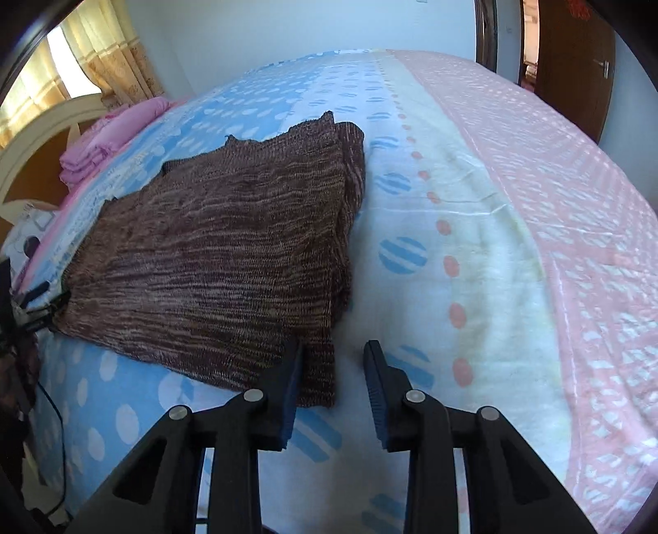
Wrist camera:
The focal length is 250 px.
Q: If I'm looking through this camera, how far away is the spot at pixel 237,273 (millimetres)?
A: The depth is 149 mm.
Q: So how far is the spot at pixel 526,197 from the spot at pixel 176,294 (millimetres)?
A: 283 mm
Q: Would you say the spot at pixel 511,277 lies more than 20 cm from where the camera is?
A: No.
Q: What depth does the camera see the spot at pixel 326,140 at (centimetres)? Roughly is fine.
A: About 21 cm from the camera.
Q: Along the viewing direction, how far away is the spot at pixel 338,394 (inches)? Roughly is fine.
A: It's roughly 4 in from the lens.
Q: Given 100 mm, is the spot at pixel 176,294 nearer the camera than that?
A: No.
